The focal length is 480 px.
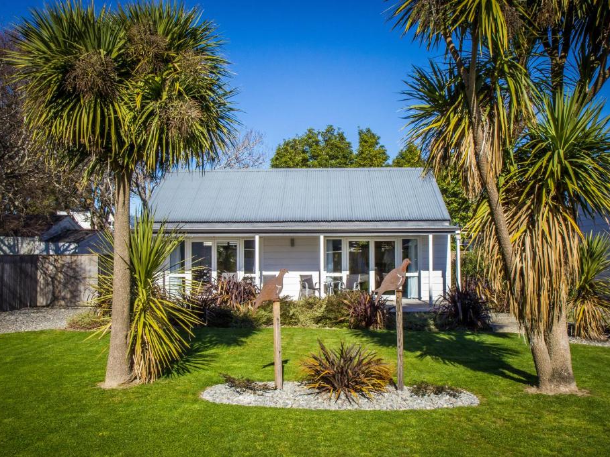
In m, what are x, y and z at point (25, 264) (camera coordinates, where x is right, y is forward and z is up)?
(-9.96, 17.05, -1.30)

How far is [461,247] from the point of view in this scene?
2310cm

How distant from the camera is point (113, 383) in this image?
720 cm

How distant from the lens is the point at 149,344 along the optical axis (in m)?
7.19

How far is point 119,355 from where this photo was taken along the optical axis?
23.6 feet

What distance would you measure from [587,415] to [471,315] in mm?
6570

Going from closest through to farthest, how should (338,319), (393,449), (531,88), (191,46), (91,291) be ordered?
(393,449), (531,88), (191,46), (338,319), (91,291)

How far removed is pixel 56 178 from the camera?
2053 cm

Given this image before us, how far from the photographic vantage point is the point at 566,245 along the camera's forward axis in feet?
20.7

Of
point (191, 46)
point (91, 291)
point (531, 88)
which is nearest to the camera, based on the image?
point (531, 88)

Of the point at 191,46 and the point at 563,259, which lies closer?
the point at 563,259

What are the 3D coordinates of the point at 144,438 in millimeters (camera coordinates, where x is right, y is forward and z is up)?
(-1764, 5233, -2306)

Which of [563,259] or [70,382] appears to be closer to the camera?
[563,259]

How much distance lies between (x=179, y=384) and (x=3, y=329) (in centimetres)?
808

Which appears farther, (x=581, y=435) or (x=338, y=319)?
(x=338, y=319)

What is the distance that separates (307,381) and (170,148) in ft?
13.2

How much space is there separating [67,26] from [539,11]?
7.28 metres

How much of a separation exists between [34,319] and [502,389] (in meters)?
13.5

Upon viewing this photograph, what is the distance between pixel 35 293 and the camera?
57.5 ft

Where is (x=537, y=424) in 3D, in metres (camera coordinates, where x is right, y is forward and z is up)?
(2.70, 5.53, -2.27)

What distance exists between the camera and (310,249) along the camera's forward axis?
16.5m

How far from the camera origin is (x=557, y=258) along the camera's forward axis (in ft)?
20.6

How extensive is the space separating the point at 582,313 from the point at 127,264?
31.4 feet
